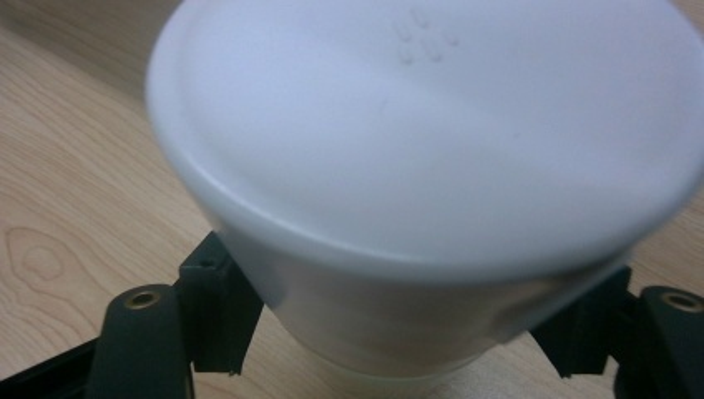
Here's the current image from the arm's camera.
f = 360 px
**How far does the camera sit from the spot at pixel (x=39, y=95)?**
The depth is 20cm.

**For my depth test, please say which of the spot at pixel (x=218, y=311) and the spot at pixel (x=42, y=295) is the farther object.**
I think the spot at pixel (x=42, y=295).

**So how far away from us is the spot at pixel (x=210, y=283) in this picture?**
7cm from the camera.

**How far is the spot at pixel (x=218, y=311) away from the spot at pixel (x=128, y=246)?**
Looks like 10cm.

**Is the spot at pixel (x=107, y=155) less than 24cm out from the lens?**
yes

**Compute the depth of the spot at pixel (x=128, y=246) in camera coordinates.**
It's roughly 15cm from the lens.

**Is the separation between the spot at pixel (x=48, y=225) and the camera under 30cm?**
yes

